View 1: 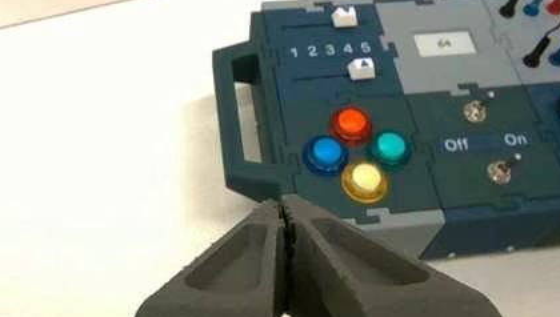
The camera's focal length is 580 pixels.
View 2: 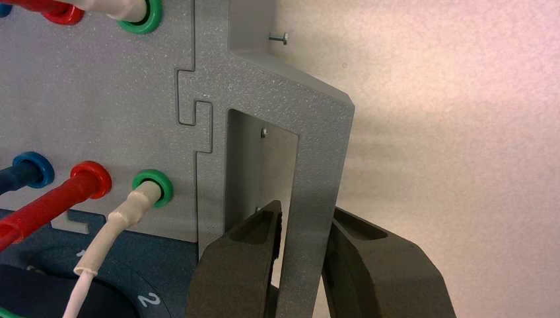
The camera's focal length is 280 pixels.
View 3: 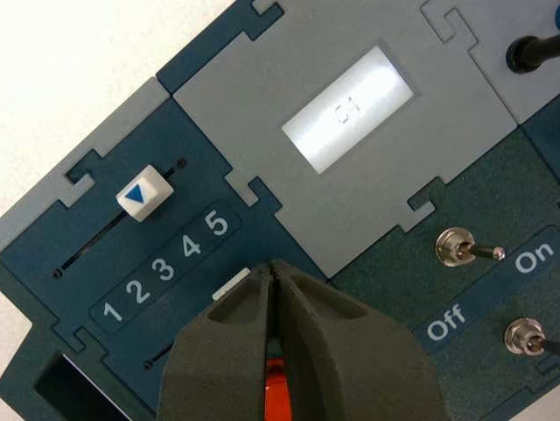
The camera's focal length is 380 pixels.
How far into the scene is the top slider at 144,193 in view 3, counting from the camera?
about 5.4 inches
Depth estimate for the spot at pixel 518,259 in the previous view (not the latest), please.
about 7.4 inches
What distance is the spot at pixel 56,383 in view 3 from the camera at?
about 6.8 inches
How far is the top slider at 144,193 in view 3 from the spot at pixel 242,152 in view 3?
about 1.7 inches
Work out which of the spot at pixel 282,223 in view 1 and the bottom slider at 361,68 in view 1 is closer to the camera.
the spot at pixel 282,223 in view 1
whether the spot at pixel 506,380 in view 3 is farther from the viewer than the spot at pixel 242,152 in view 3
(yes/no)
yes
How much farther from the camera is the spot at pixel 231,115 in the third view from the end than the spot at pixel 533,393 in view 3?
9.8 inches
